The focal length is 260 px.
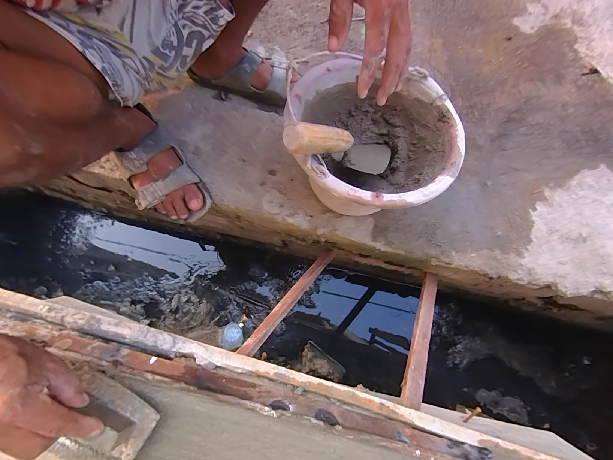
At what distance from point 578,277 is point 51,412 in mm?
730

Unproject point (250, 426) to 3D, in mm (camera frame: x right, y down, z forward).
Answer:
(-70, 245, 330)

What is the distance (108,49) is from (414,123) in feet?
1.440

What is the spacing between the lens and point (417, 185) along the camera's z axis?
0.401 meters

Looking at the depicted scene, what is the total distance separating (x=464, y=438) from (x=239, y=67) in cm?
70.9

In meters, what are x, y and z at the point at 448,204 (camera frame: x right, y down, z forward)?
(0.274, -0.050, 0.510)

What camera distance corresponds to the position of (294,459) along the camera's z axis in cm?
32.3

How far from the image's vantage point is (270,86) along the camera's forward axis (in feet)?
1.797

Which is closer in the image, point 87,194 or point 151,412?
point 151,412

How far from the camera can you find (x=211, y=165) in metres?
0.511

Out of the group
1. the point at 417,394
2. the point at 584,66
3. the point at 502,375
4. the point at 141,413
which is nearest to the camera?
the point at 141,413

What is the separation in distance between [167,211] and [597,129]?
0.887 m

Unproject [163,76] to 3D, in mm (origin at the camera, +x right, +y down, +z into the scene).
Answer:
(-224, -241, 415)

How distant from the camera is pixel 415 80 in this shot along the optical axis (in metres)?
0.414

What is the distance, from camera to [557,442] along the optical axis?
45.5 cm

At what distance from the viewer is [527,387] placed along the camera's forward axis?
2.396ft

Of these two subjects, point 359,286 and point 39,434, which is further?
point 359,286

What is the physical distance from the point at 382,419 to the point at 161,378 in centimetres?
29.1

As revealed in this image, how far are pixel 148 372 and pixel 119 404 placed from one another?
41mm

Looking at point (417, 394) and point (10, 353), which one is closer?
point (10, 353)

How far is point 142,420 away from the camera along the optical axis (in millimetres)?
301

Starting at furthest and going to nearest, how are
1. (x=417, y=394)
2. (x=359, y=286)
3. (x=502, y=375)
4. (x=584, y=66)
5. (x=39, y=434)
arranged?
1. (x=359, y=286)
2. (x=502, y=375)
3. (x=584, y=66)
4. (x=417, y=394)
5. (x=39, y=434)

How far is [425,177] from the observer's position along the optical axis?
1.264 ft
